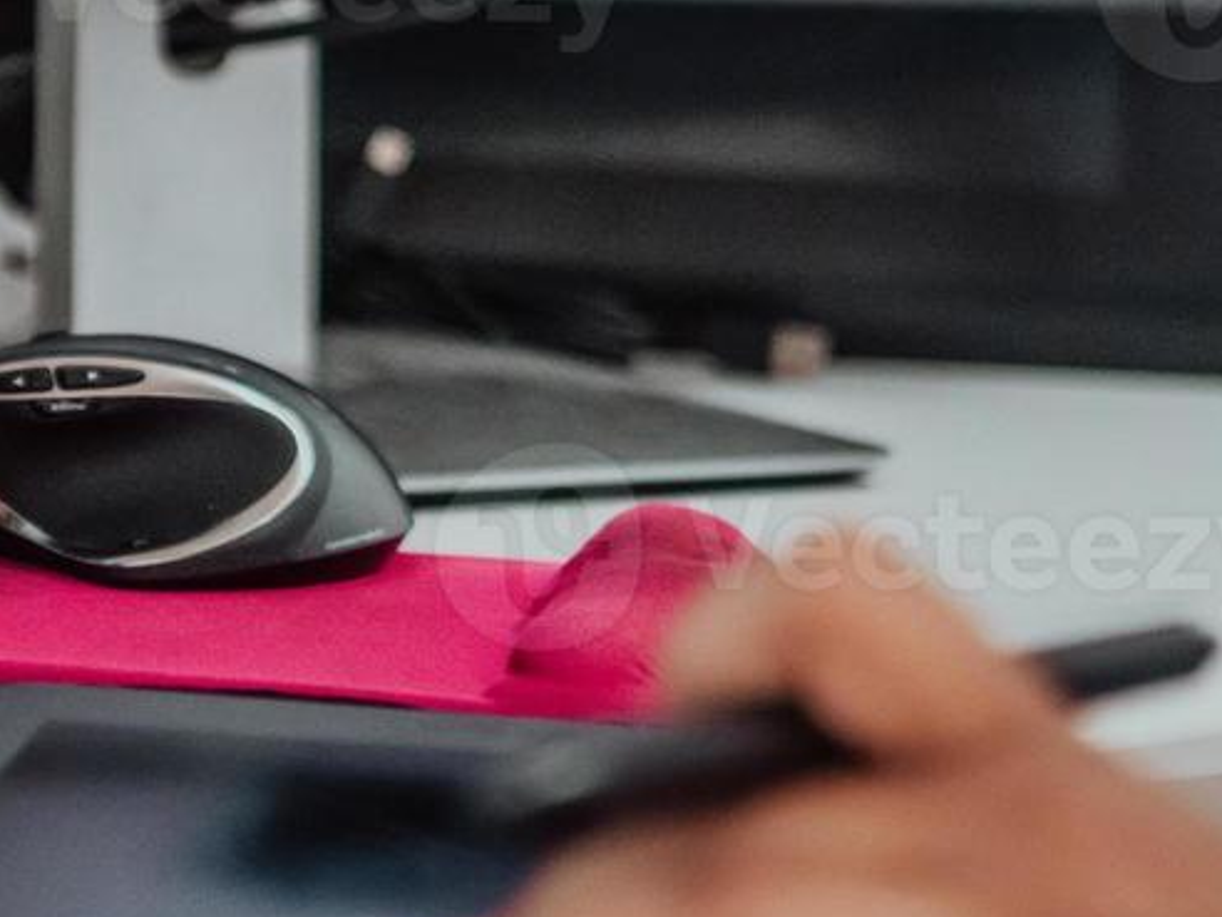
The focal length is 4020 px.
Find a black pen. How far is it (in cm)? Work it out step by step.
Location: (763, 744)
Edge pixels: (470, 808), (1215, 642)
Span in the image = sqrt((1215 - 470)**2 + (808 - 642)**2) = 763 px
Actual span ~ 10.6 cm
Distance = focal length * actual span / span in the image = 4020 * 10.6 / 763 = 55.8 cm
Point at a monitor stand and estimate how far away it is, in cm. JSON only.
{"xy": [249, 287], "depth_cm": 99.8}
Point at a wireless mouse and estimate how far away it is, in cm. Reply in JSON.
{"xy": [117, 463], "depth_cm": 80.4}
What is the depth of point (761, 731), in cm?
56.2
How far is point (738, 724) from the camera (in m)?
0.563
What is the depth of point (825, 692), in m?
0.555
